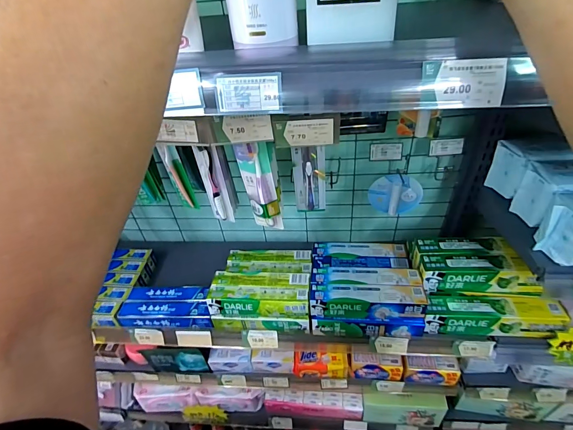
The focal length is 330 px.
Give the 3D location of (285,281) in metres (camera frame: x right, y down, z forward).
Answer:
(-0.002, 0.126, 0.626)

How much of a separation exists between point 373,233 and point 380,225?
34 millimetres

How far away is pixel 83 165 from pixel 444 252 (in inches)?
24.30

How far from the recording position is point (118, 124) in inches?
5.49

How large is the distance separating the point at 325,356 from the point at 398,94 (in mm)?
618

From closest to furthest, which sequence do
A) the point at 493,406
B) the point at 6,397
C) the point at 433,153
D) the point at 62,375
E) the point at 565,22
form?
the point at 6,397 < the point at 62,375 < the point at 565,22 < the point at 433,153 < the point at 493,406

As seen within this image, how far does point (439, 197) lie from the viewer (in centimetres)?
75.1

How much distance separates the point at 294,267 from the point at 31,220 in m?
0.609

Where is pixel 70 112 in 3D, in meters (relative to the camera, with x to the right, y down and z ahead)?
(-0.080, -0.038, 0.125)

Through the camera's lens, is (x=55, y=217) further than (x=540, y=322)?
No

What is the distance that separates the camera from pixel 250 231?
0.867 metres

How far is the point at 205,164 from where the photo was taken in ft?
1.771

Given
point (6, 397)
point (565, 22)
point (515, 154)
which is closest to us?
point (6, 397)

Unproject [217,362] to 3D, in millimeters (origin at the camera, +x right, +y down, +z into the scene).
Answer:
(-162, 344, 783)

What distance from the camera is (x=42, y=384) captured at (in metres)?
0.133

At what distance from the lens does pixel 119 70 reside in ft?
0.446

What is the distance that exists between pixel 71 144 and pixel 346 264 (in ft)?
2.061

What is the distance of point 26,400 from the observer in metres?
0.125

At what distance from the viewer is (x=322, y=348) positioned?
75.1 cm

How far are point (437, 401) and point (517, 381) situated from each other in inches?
8.27

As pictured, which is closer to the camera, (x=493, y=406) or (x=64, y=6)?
(x=64, y=6)

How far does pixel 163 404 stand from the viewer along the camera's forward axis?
98.2 cm

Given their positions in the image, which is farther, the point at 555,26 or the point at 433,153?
the point at 433,153
